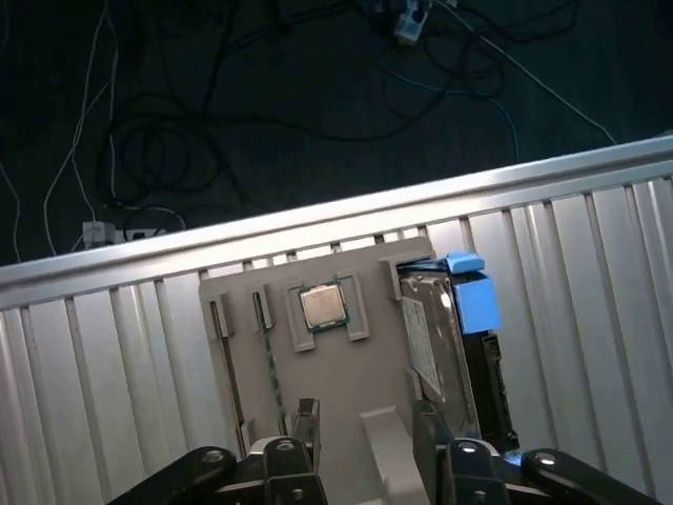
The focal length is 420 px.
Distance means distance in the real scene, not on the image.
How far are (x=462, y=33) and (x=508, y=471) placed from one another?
1.35 m

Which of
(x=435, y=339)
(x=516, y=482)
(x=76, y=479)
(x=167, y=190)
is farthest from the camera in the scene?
(x=167, y=190)

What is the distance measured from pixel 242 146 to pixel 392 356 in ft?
3.18

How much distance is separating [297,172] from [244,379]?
899 millimetres

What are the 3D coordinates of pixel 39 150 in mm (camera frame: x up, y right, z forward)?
(307, -857, 1188)

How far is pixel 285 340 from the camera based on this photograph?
36.1 cm

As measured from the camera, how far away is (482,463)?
0.10 m

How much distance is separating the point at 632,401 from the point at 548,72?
3.717 ft

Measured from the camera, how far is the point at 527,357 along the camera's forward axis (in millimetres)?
374

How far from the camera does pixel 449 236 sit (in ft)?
1.23

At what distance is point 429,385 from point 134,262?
0.27 meters

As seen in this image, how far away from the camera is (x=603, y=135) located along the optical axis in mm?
1213

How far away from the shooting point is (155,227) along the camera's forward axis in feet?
3.87

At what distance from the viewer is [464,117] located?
1.20 meters

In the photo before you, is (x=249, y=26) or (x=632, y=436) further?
(x=249, y=26)

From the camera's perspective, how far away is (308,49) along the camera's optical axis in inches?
47.02

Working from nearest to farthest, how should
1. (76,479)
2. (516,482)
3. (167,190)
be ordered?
(516,482), (76,479), (167,190)

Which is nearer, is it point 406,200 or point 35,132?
point 406,200

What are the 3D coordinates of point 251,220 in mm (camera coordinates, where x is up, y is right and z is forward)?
(33, -75, 371)

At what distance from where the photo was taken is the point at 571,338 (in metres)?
0.38

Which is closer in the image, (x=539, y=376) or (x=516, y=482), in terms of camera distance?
(x=516, y=482)

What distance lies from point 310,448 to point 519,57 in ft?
4.54

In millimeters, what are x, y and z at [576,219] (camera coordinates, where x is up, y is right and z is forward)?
(35, 221, 379)
